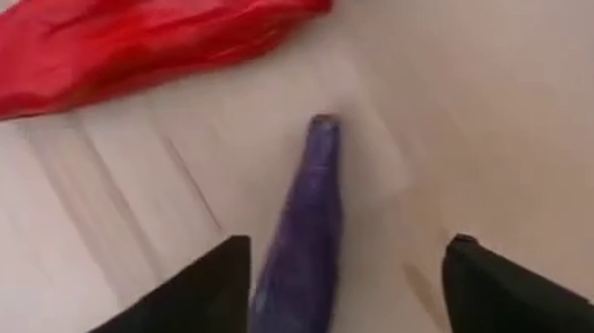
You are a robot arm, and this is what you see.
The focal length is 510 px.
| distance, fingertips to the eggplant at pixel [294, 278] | 4.9 cm |
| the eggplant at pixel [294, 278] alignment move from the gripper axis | left: 1.4 cm, then down: 2.9 cm |
